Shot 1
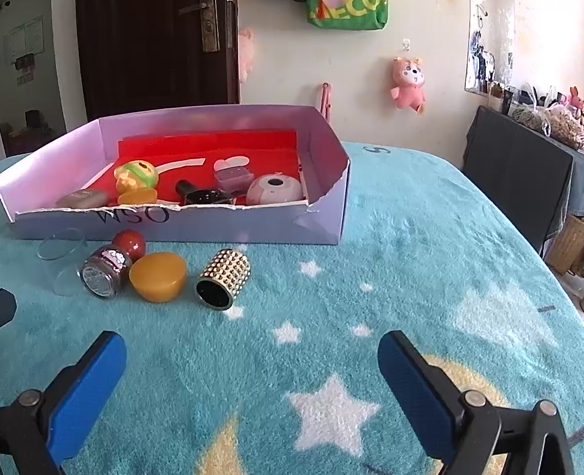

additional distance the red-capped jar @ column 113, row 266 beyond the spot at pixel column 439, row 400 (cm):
9.7
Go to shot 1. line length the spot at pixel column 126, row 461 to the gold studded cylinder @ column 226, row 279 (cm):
10.7
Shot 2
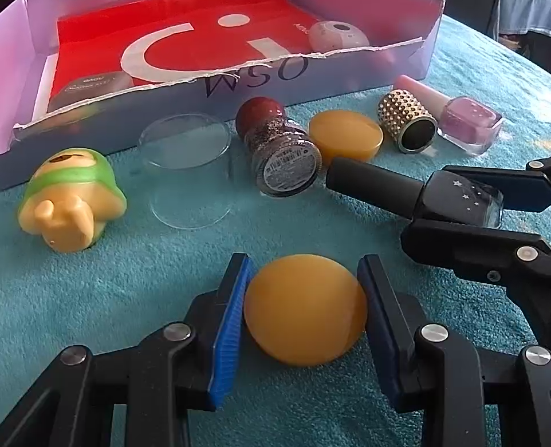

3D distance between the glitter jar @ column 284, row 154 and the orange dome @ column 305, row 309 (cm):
6.6
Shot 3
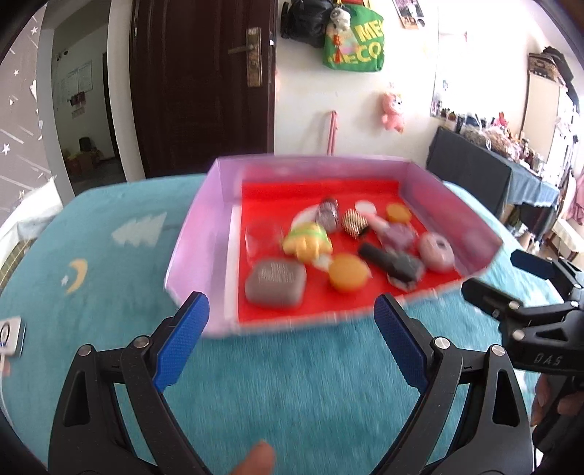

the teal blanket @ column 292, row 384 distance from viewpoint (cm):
13.4
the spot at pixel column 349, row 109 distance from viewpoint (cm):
108.5
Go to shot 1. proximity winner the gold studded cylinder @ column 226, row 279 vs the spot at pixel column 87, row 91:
gold studded cylinder @ column 226, row 279
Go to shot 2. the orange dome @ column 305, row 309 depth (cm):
10.0
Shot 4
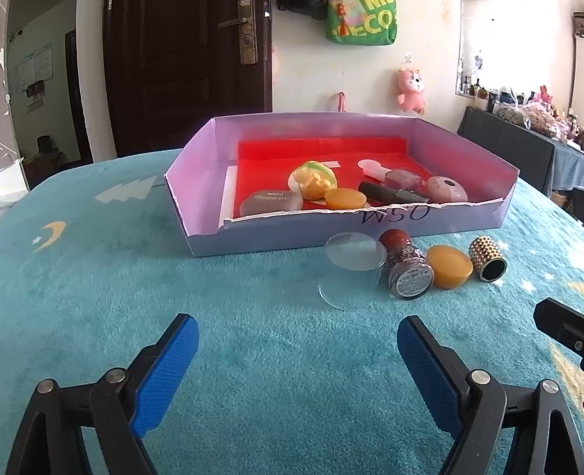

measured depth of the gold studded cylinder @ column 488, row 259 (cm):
16.5
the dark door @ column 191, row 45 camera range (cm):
80.2
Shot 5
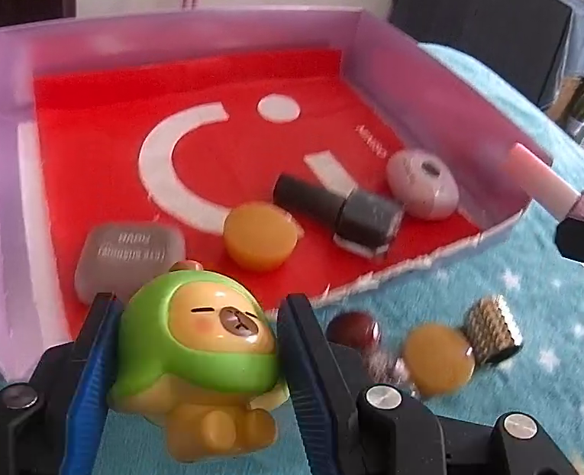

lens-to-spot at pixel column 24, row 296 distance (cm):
19.3
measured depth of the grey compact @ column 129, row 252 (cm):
19.9
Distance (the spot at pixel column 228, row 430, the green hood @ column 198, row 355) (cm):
1.7
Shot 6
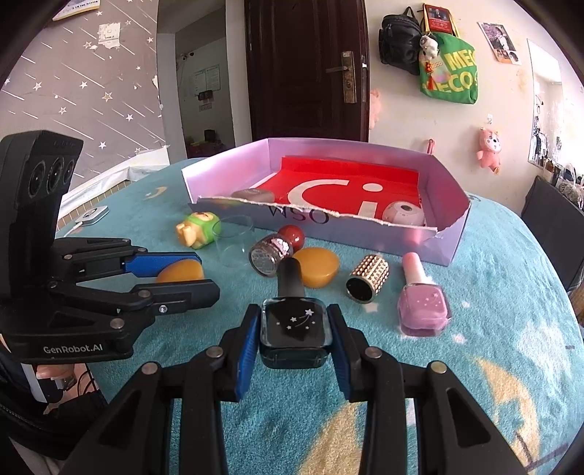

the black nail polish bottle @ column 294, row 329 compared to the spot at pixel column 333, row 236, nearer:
black nail polish bottle @ column 294, row 329
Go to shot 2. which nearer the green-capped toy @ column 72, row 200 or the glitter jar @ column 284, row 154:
green-capped toy
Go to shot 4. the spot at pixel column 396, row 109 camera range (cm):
123.3
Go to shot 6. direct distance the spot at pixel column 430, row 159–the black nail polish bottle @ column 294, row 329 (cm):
34.6
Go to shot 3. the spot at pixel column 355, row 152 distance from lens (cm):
124.6
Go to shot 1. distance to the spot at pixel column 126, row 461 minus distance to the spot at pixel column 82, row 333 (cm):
-5.3
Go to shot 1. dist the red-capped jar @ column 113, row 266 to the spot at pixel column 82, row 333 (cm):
4.6
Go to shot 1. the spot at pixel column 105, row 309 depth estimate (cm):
15.9
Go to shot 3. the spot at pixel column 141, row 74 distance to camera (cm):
74.0
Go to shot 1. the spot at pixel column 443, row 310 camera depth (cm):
17.6
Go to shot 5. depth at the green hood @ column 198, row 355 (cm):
9.1
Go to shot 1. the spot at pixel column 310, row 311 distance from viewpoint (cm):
17.4
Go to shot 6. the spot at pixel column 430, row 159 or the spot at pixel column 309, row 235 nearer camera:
spot at pixel column 309, row 235
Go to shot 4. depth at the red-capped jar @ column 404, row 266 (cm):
15.7
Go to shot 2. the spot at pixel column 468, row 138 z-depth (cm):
17.7
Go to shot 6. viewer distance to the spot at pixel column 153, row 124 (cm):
60.2
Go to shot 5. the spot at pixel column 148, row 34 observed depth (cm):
29.3
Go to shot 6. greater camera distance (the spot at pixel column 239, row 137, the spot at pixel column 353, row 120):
spot at pixel column 239, row 137
